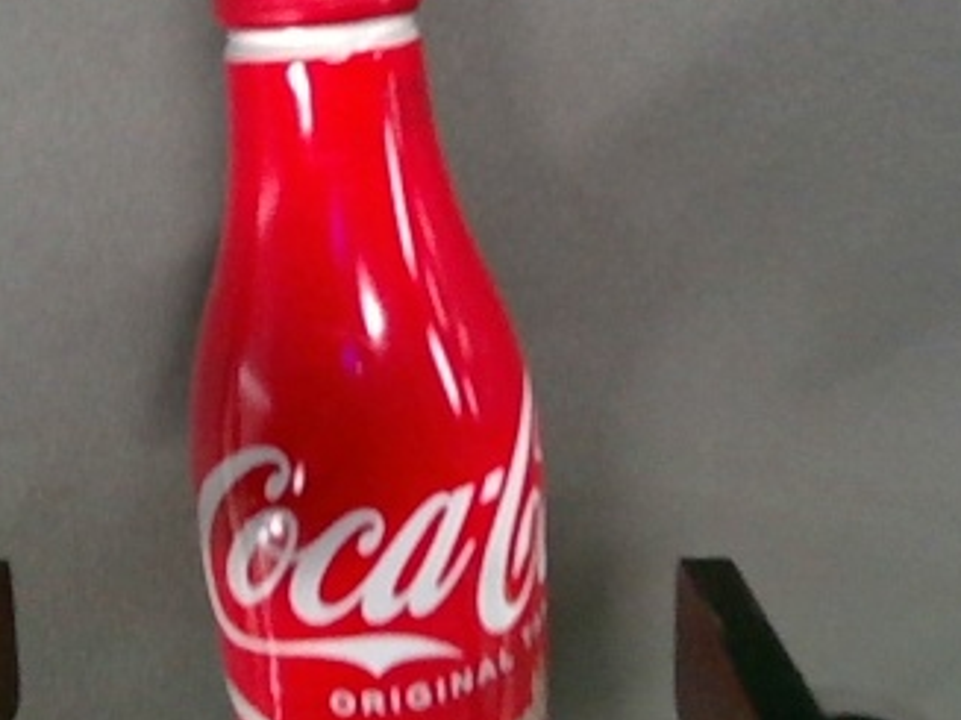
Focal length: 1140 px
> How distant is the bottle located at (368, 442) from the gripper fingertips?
That's about 2.3cm.
